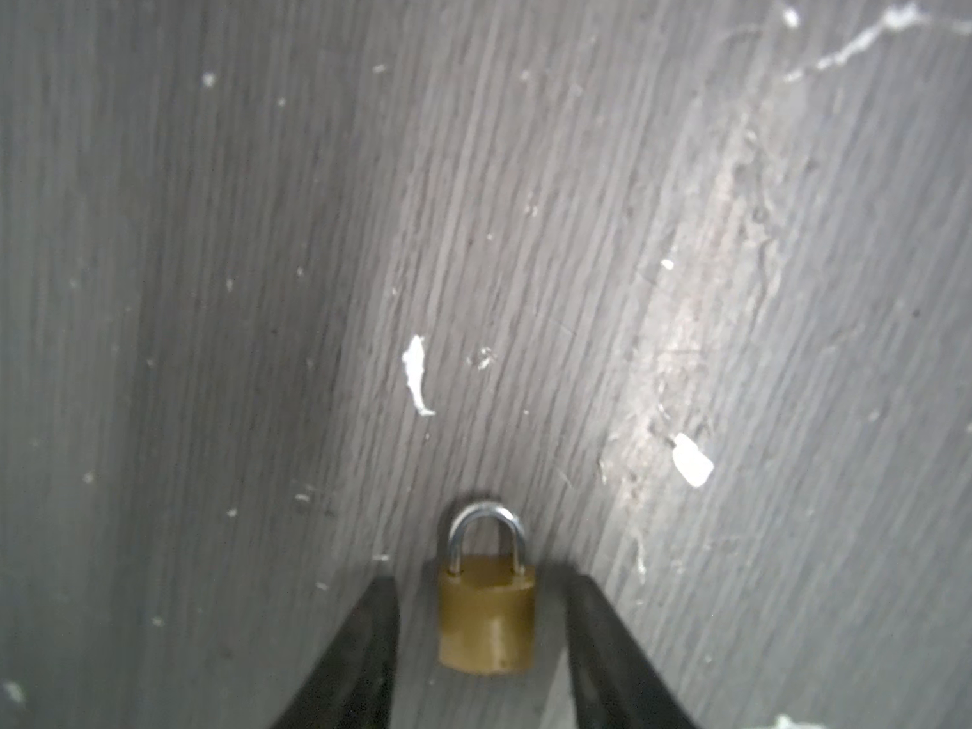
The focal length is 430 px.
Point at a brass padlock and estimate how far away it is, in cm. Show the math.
Position in the image: (486, 587)
Endpoints: (438, 587), (534, 587)
Apparent size = 534 − 438 = 96 px
True size ≈ 2.0 cm
Depth = focal length × true size ÷ apparent size = 430 × 2.0 ÷ 96 = 9.0 cm
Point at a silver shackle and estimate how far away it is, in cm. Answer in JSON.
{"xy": [478, 510], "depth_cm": 9.4}
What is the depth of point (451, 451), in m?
0.093
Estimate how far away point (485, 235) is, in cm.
8.5
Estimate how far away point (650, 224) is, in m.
0.083
